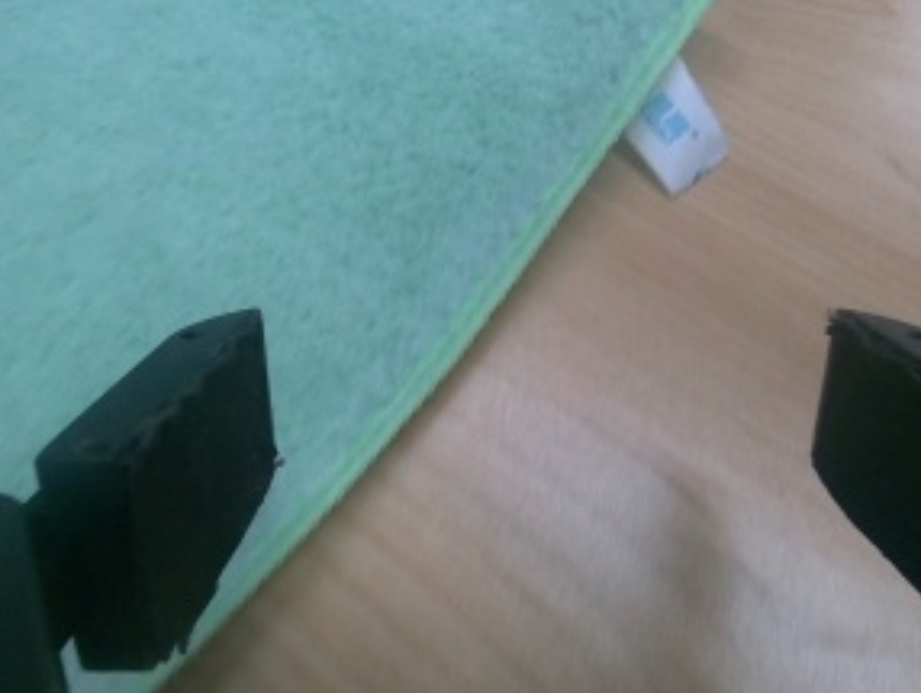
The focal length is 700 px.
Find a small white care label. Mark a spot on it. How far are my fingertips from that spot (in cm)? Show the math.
Where the fingertips would meet: at (537, 346), depth: about 11.2 cm
Small white care label: at (674, 133), depth: about 16.8 cm
Forward = object depth - fingertip depth = 16.8 - 11.2 = 5.6 cm
Right of the fingertips: about 3.7 cm
Down from the fingertips: about -4.8 cm
Distance = sqrt(forward^2 + right^2 + down^2) = sqrt(5.6^2 + 3.7^2 + (-4.8)^2) = 8.3 cm
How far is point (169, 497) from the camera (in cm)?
6.9
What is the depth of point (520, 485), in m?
0.13
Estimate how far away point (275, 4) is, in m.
0.19
